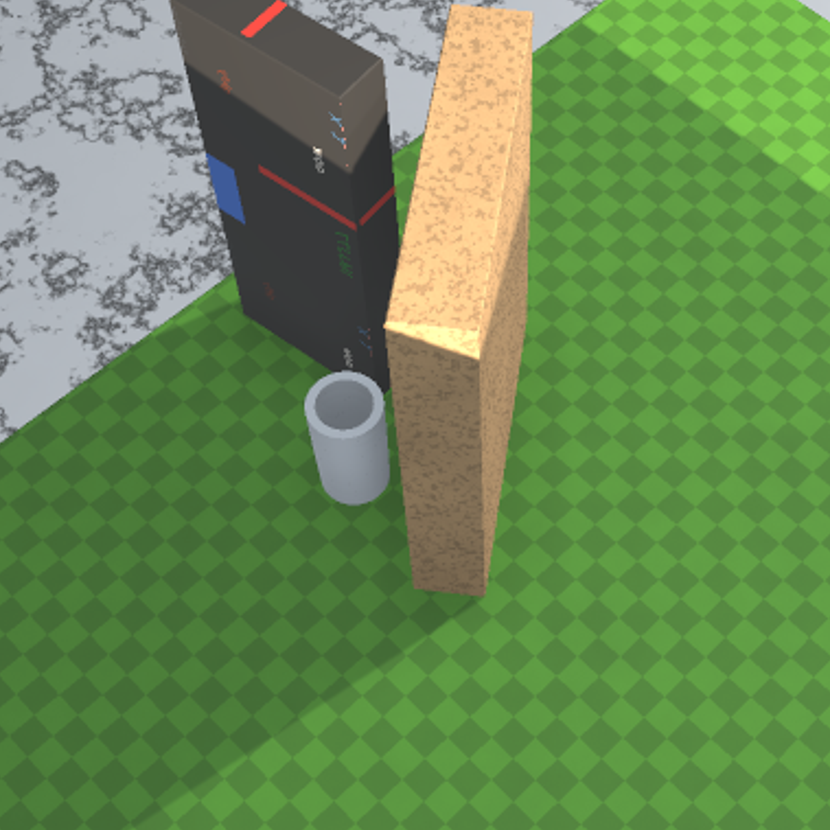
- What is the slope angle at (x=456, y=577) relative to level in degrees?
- Roughly 90°
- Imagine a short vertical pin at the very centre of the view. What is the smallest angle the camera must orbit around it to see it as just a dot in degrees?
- Roughly 32°
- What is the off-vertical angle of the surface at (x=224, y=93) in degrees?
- Roughly 0°
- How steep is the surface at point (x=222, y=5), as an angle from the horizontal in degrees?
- Roughly 0°
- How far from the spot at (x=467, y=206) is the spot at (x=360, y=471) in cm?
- Roughly 20.5cm
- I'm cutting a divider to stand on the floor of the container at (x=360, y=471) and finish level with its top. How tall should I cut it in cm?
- Roughly 6.6cm
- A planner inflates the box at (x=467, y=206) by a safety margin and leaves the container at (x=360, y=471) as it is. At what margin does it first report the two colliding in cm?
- Roughly 2.1cm
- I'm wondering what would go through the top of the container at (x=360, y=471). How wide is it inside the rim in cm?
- Roughly 2.9cm
